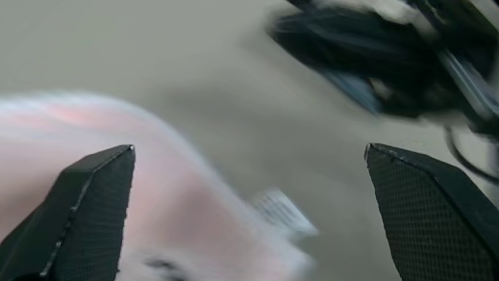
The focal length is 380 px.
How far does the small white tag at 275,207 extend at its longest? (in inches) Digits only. 1.4
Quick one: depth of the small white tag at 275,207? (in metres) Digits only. 0.233
